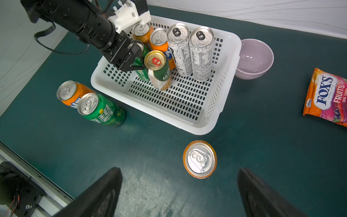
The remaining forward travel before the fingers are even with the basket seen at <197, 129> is 14.4 cm.
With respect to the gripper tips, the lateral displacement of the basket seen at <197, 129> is 4.1 cm right.
